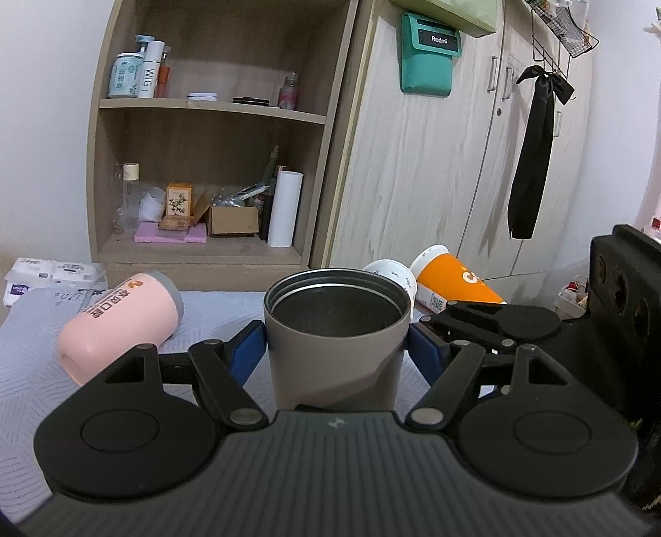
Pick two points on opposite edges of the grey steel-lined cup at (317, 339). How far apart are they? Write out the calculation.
Real size: about 6.0 cm
Edge pixels: (267, 339), (405, 339)
Apparent size = 405 - 267 = 138 px
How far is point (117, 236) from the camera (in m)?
0.583
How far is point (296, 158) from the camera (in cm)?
71.7
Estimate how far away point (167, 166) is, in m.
0.716
